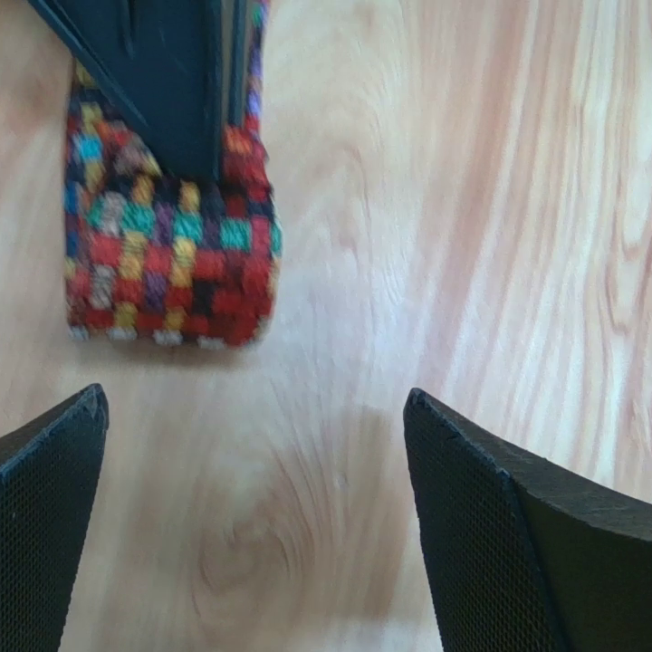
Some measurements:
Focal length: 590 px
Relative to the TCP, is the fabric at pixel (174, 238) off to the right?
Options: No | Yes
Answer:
No
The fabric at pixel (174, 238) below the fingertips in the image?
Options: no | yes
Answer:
no
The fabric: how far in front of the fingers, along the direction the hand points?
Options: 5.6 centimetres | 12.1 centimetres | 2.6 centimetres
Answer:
2.6 centimetres
